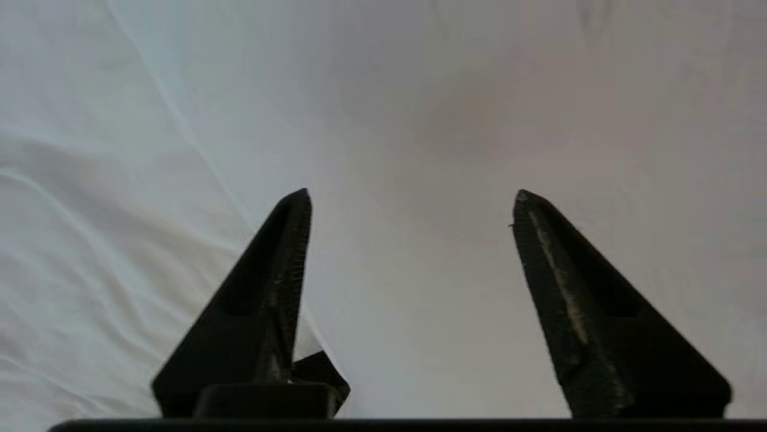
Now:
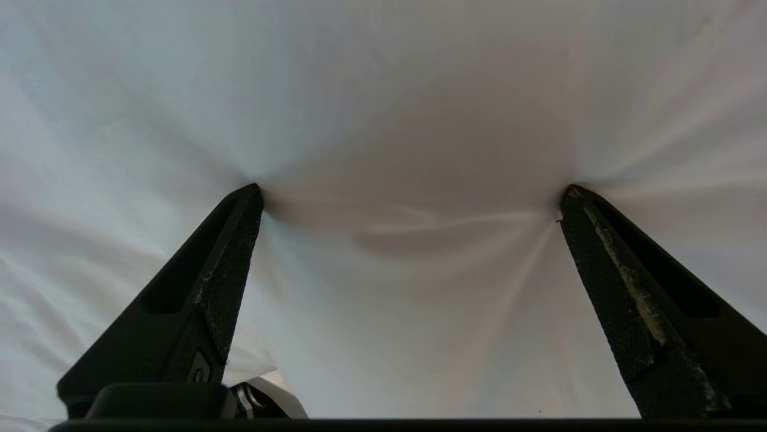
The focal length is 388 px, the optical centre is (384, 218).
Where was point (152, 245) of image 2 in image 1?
[205, 233]
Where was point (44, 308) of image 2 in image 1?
[114, 287]
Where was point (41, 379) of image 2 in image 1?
[103, 355]
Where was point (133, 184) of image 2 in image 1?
[196, 182]
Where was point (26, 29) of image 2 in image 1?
[137, 70]
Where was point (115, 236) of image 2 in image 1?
[177, 225]
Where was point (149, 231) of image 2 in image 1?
[204, 221]
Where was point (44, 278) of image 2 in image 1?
[118, 260]
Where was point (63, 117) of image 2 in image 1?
[151, 131]
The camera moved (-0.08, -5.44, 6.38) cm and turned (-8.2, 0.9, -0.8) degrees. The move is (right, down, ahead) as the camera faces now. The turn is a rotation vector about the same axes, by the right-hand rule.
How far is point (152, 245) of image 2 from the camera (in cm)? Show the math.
Same point in image 1: (205, 233)
Lens distortion: small
Without the rotation = (205, 233) rotated by (8.2, -0.9, 0.8) degrees = (197, 175)
Parallax in y = 175 - 245 = -70 px
Pixels from centre = 175 - 218 = -43 px
Depth = (focal length · move down - pixels from centre · move ahead) / parallax = (388 · (-5.44) - (-43) · 6.38) / (-70) = (-2110.72 - (-274.34)) / (-70) = -1836.38 / (-70) = 26.2 cm
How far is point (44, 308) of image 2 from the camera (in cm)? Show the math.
Same point in image 1: (114, 287)
Lens distortion: small
Without the rotation = (114, 287) rotated by (8.2, -0.9, 0.8) degrees = (108, 227)
Parallax in y = 227 - 308 = -81 px
Pixels from centre = 227 - 218 = 9 px
Depth = (focal length · move down - pixels from centre · move ahead) / parallax = (388 · (-5.44) - 9 · 6.38) / (-81) = (-2110.72 - 57.42) / (-81) = -2168.14 / (-81) = 26.8 cm
